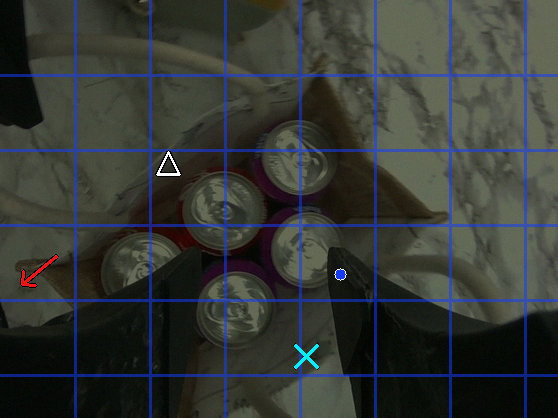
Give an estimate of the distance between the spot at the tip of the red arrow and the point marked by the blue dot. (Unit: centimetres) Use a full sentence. The segment joining the spot at the tip of the red arrow and the point marked by the blue dot has a length of 32.7 cm.
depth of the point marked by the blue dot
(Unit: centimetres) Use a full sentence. Along the camera's viewing axis, the point marked by the blue dot is 12.3 cm out.
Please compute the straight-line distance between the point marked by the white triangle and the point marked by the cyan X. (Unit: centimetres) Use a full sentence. Taking depth into account, the point marked by the white triangle and the point marked by the cyan X are 14.9 cm apart.
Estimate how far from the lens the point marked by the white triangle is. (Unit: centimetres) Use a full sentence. The depth of the point marked by the white triangle is 21.0 cm.
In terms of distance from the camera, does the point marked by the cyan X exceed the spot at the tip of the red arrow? no
